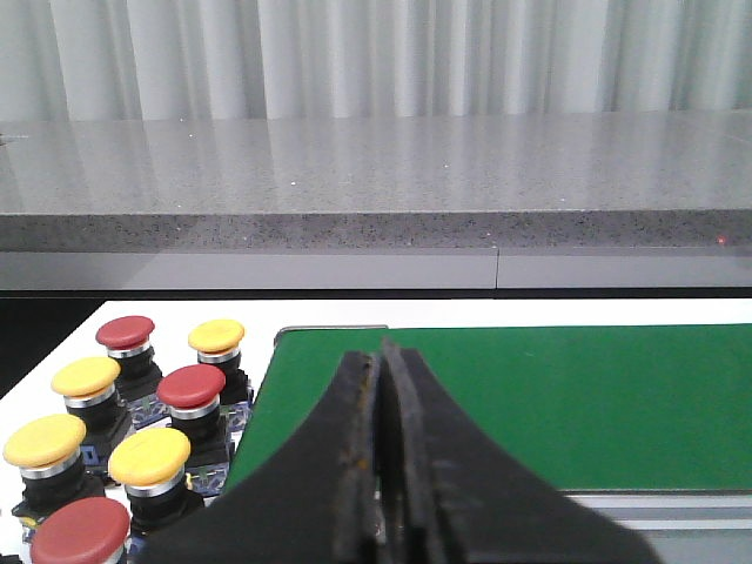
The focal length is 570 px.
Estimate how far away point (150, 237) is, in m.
0.592
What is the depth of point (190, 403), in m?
0.330
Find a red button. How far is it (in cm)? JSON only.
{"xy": [87, 531], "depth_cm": 24.0}
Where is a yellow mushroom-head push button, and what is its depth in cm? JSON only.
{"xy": [45, 447], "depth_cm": 29.2}
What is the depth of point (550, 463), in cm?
27.6
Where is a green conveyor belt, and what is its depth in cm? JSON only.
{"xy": [604, 408], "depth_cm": 31.4}
